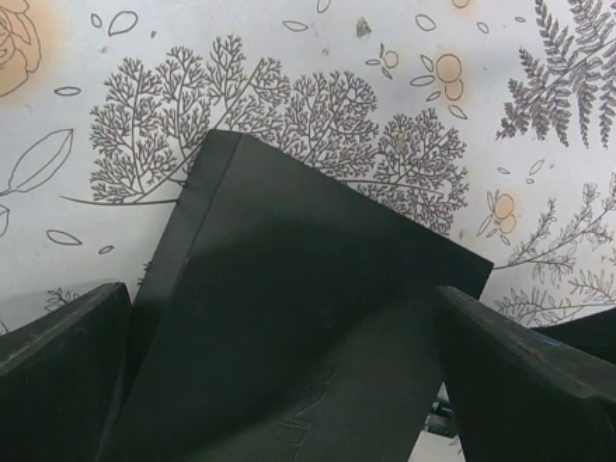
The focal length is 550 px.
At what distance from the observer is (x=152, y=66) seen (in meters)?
0.14

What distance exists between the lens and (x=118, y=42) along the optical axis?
0.14 metres

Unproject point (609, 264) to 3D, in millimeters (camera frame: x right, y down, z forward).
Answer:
(138, 15, 257)

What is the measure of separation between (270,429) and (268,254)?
0.162ft

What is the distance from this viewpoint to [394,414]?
17.3 cm

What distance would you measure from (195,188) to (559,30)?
0.515 ft

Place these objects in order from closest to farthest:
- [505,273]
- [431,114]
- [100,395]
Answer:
[100,395]
[431,114]
[505,273]

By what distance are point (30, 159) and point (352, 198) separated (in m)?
0.08

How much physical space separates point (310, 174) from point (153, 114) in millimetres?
45

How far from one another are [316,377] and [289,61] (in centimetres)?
9.1

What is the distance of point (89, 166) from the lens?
0.14 m

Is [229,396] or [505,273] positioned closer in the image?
[229,396]

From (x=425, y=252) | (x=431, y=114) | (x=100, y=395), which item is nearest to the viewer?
(x=100, y=395)

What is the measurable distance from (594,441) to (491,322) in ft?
0.14

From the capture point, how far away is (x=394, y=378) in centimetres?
17.0

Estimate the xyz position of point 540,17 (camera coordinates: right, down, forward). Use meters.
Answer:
(0.086, -0.079, 0.206)

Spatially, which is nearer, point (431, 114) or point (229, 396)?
point (229, 396)

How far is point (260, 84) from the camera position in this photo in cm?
15.8

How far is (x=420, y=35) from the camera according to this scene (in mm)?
182

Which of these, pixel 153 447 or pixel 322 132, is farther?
pixel 322 132

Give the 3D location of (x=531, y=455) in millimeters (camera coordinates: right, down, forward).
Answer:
(37, 37, 92)

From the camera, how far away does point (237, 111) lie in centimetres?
15.6

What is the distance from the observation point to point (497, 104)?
0.670 ft
